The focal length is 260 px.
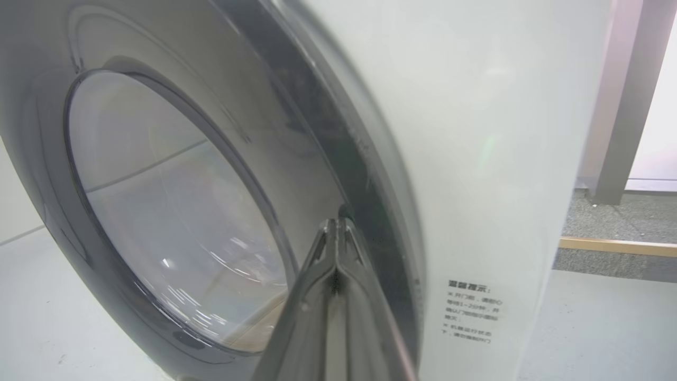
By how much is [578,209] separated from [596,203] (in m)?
0.08

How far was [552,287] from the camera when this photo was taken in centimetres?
72.4

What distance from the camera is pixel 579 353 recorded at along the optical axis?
0.55 meters

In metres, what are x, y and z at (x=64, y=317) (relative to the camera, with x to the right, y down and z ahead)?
(-1.031, 0.490, 0.935)

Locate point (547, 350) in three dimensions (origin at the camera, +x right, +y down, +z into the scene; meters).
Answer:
(0.483, 0.368, 0.568)

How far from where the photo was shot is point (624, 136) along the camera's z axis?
0.74 meters

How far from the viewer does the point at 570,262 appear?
0.74m

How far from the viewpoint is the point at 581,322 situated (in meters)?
0.61

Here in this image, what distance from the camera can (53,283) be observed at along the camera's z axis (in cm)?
111.3

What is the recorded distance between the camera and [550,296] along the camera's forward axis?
2.294 feet

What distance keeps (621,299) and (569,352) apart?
0.857ft

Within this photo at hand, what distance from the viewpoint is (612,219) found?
30.08 inches

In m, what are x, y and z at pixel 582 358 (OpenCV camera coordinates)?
(0.543, 0.372, 0.535)

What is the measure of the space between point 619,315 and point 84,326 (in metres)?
1.64

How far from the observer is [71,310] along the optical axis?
0.97 metres
